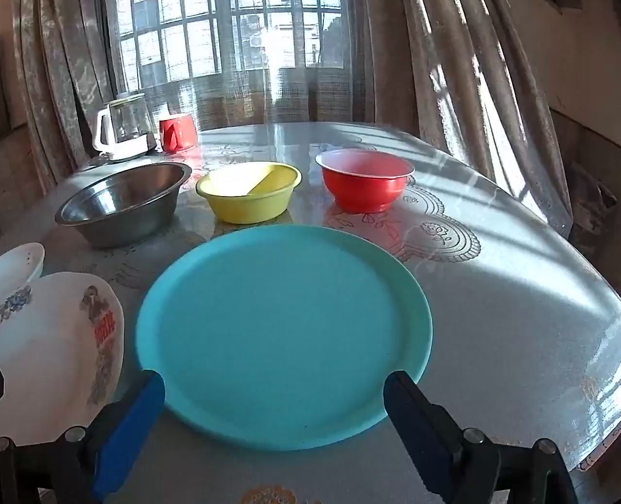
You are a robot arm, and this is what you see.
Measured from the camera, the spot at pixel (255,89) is 102 cm away.
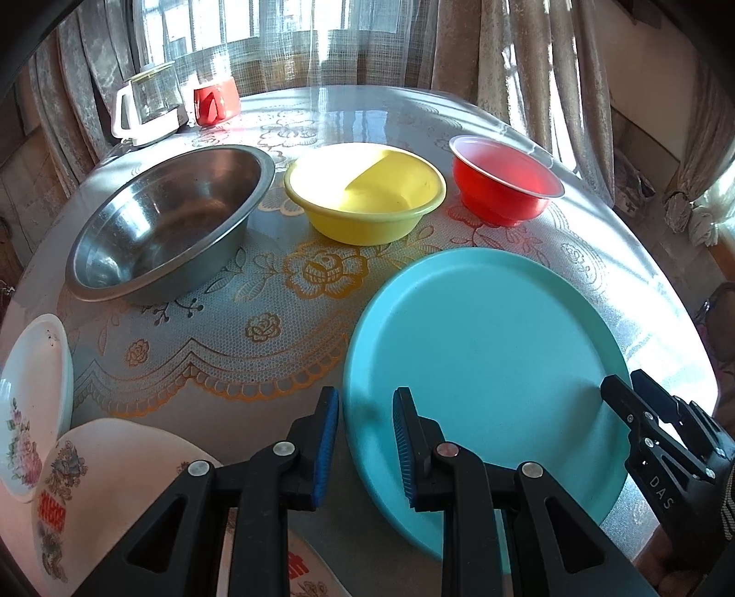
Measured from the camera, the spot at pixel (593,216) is 28 cm away.
